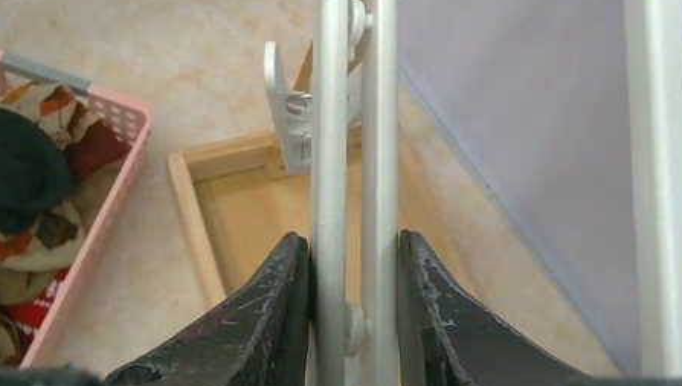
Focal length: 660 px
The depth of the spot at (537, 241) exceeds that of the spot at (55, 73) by 5.0 inches.
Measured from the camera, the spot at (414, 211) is 26.4 inches away.
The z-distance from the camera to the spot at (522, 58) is 25.2 inches.
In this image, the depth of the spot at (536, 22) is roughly 23.9 inches.
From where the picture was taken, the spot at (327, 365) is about 5.6 inches away.
